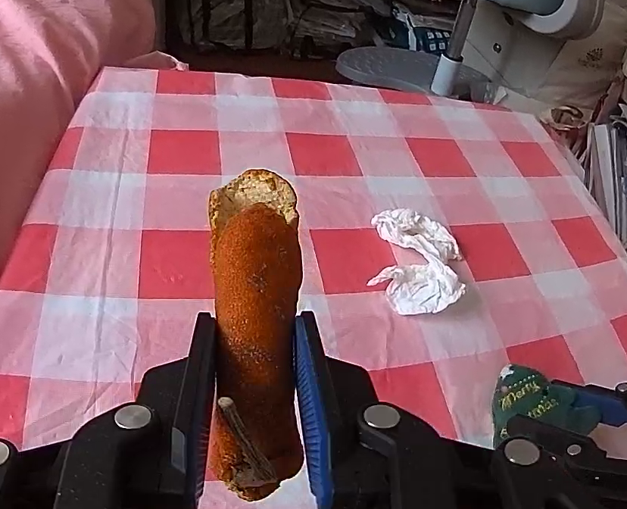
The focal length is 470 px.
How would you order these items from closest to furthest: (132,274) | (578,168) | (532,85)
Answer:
(132,274) < (578,168) < (532,85)

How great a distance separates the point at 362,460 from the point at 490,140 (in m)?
0.428

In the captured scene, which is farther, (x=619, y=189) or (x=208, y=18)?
(x=208, y=18)

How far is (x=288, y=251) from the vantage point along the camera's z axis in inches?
4.83

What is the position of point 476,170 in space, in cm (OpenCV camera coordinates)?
(15.0, -7.3, 40.3)

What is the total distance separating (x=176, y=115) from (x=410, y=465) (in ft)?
1.183

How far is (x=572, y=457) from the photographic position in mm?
172

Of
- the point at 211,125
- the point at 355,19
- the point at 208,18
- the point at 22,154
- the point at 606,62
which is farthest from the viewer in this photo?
the point at 355,19

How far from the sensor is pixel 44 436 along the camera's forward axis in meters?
0.187

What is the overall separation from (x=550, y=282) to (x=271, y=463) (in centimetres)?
29.5

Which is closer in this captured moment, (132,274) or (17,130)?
(132,274)

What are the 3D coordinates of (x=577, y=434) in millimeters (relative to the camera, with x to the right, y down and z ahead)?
(128, 87, 185)

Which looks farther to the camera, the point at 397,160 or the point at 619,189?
the point at 619,189

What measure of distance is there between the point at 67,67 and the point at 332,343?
0.341m

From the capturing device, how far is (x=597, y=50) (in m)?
0.802

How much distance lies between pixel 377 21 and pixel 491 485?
153.6 centimetres

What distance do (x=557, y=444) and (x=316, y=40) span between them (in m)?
1.361

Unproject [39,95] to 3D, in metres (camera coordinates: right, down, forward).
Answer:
(-0.227, -0.132, 0.326)

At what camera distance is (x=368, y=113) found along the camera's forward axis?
429 millimetres

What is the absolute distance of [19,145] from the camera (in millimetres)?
288

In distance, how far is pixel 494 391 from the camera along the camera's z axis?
0.261 m

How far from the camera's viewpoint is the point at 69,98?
356mm

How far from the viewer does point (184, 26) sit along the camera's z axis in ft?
3.930
